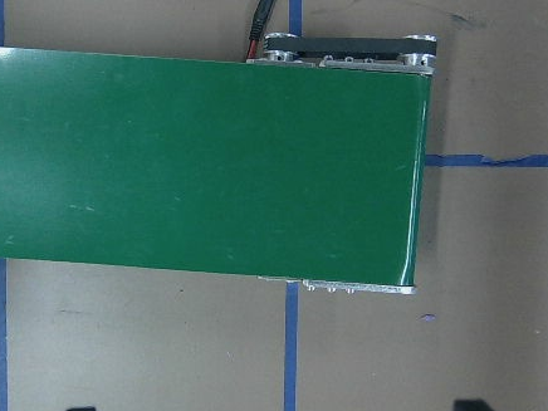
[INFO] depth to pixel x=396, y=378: 50 centimeters
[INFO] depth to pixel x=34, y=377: 48 centimeters
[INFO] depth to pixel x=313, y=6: 47 centimeters
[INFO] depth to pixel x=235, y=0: 46 centimeters
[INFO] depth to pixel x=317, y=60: 44 centimeters
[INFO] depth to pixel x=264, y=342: 49 centimeters
